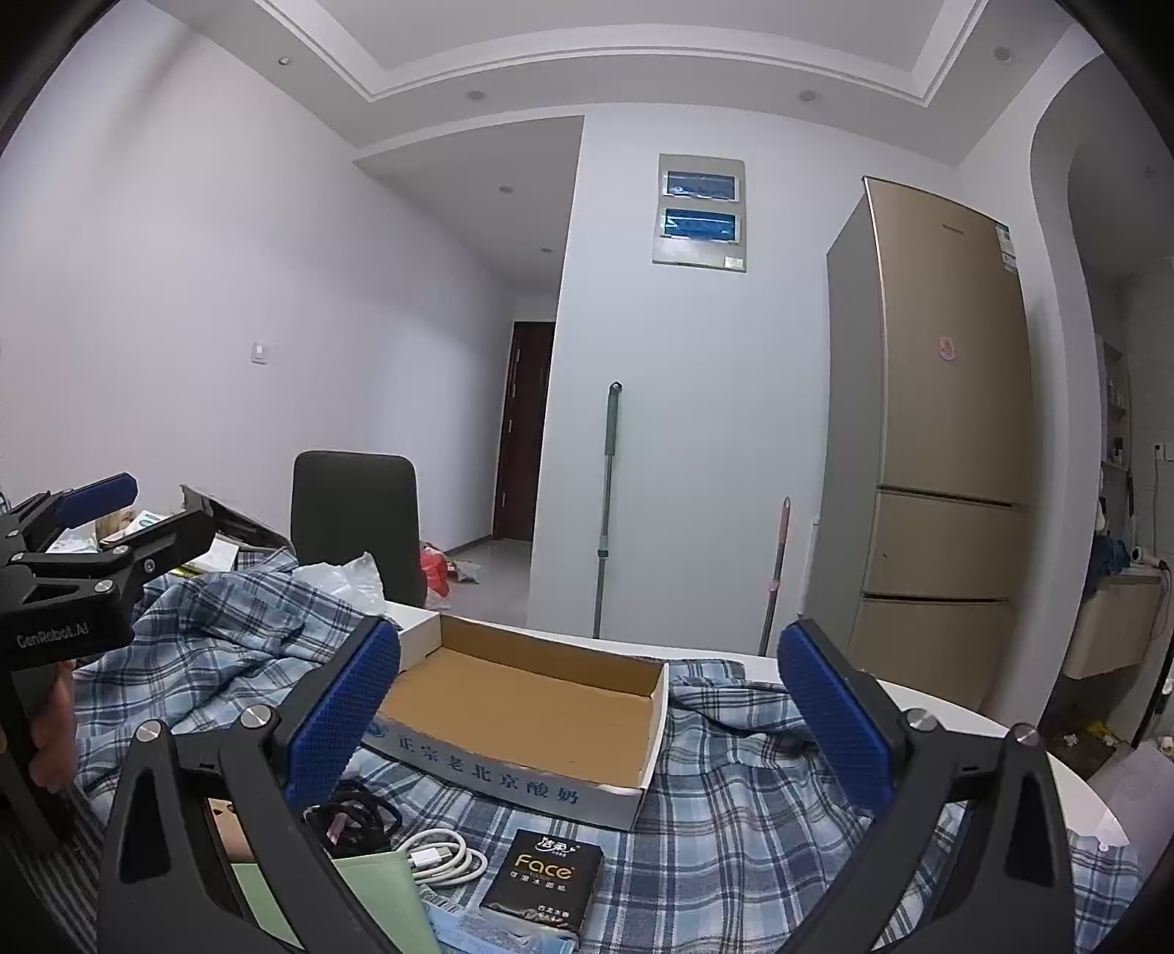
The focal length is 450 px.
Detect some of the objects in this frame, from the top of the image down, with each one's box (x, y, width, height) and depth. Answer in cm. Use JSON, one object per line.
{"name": "gold refrigerator", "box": [805, 178, 229, 530], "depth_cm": 85.0}
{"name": "dark gray chair", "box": [291, 451, 135, 156], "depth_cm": 106.7}
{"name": "red plastic bag", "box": [420, 545, 30, 52], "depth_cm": 248.6}
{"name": "clear plastic bag", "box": [293, 553, 93, 62], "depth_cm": 51.7}
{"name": "open cardboard box", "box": [363, 611, 304, 219], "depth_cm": 33.8}
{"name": "black cable", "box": [304, 779, 99, 80], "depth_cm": 17.1}
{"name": "white charging cable", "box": [396, 828, 92, 60], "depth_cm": 16.7}

